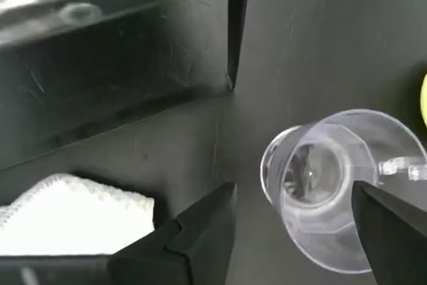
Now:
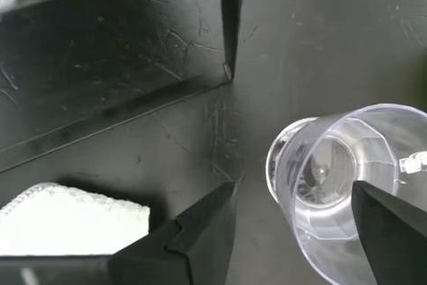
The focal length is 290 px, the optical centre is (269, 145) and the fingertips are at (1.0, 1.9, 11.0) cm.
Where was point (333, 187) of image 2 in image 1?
[321, 188]
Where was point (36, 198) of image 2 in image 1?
[51, 189]
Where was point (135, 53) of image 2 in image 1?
[147, 62]
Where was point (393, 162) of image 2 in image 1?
[373, 165]
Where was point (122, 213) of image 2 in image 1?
[129, 202]
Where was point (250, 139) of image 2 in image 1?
[248, 143]
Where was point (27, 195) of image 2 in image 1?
[44, 184]
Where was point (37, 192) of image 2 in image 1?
[54, 182]
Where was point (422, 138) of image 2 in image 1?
[396, 144]
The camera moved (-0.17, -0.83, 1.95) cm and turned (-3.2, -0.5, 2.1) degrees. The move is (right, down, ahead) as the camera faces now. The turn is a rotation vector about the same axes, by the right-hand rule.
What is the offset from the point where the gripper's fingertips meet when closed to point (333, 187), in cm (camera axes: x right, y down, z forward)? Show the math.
Same point in image 1: (321, 188)
Lens distortion: small
Without the rotation = (321, 188) rotated by (3.2, 0.5, -2.1) degrees = (325, 170)
Disparity in y = 170 - 187 = -17 px
Pixels from centre = 170 - 145 = 25 px
Depth = (focal length × move down - pixels from centre × move ahead) / disparity = (290 × (-0.83) - 25 × 1.95) / (-17) = (-240.7 - 48.75) / (-17) = -289.45 / (-17) = 17.0 cm
Right of the camera = (x - centre x) × depth / focal length = (333 - 269) × 17.0 / 290 = 3.8 cm
Down from the camera = (y - centre y) × depth / focal length = (187 - 145) × 17.0 / 290 = 2.5 cm
From the fingertips = (right, down, depth) - fingertips = (3.8, 2.5, 17.0) - (1.0, 1.9, 11.0) = (2.8, 0.6, 6.0) cm
If I closed now, would that point be between the fingertips? no
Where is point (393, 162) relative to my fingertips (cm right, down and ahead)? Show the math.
Same point in image 1: (373, 165)
Lens distortion: small
Without the rotation = (373, 165) rotated by (3.2, 0.5, -2.1) degrees = (376, 145)
Disparity in x = 376 - 393 = -17 px
Pixels from centre = 376 - 269 = 107 px
Depth = (focal length × move right - pixels from centre × move ahead) / disparity = (290 × (-0.17) - 107 × 1.95) / (-17) = (-49.3 - 208.65) / (-17) = -257.95 / (-17) = 15.2 cm
Right of the camera = (x - centre x) × depth / focal length = (393 - 269) × 15.2 / 290 = 6.5 cm
Down from the camera = (y - centre y) × depth / focal length = (162 - 145) × 15.2 / 290 = 0.9 cm
From the fingertips = (right, down, depth) - fingertips = (6.5, 0.9, 15.2) - (1.0, 1.9, 11.0) = (5.5, -1.0, 4.2) cm
If I closed now, would that point be between the fingertips? no
